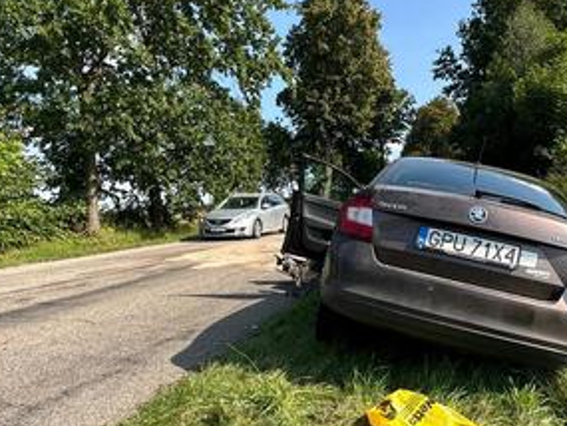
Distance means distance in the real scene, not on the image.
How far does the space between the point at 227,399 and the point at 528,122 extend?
65.7 feet

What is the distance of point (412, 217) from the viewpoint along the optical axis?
3193mm

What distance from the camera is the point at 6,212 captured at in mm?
13048

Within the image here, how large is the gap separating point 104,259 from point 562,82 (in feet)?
48.6

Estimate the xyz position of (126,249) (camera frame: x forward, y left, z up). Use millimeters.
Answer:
(15760, 4296, -1080)

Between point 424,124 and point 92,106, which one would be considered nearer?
point 92,106

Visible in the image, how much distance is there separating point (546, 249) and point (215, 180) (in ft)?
60.0

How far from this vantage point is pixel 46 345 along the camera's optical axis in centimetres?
488

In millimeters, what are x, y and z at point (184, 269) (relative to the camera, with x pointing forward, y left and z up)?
(10224, 1767, -1065)

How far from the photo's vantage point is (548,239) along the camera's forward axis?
3027 millimetres

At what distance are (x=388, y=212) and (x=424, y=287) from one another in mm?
493

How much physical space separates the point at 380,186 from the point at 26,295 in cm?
594

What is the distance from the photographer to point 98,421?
3.20 m

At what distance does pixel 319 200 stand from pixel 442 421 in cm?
332

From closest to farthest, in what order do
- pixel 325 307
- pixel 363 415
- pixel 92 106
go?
pixel 363 415
pixel 325 307
pixel 92 106

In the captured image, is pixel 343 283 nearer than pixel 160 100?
Yes

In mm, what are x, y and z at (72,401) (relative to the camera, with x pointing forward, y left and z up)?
(3542, 1315, -1196)

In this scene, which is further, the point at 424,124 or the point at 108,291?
the point at 424,124

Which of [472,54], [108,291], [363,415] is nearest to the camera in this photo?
[363,415]

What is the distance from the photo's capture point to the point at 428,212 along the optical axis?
3.15m

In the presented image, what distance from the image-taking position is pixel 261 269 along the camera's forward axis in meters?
9.92

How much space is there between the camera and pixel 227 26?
19738 millimetres

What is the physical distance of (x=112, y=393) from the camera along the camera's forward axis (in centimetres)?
367
